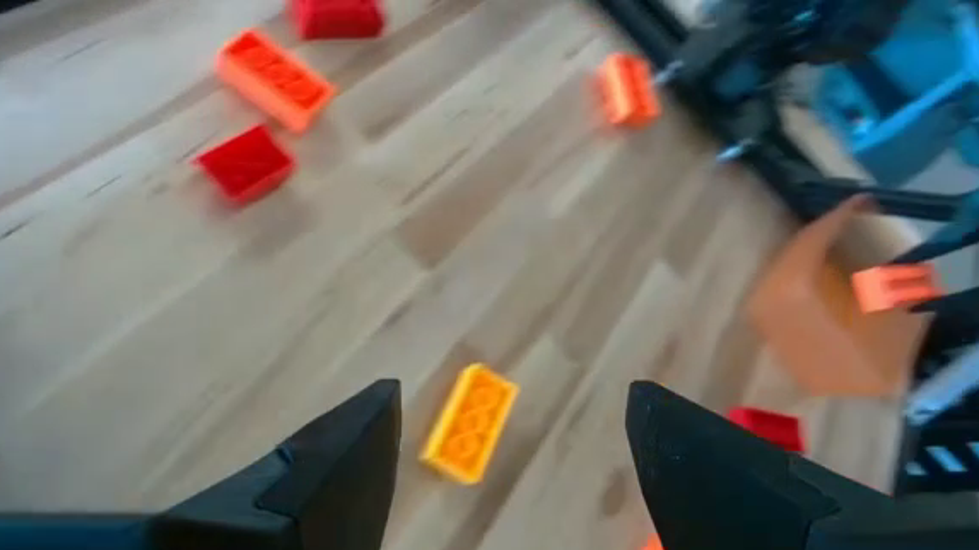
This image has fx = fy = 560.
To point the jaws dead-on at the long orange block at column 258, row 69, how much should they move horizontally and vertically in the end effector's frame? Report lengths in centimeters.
14.6 cm left, 8.1 cm up
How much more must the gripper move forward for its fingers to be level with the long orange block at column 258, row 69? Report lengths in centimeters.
27.9 cm
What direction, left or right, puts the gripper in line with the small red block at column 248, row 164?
left
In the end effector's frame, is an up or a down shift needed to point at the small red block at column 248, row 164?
up
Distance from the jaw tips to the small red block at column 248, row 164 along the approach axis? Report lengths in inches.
9.2 in
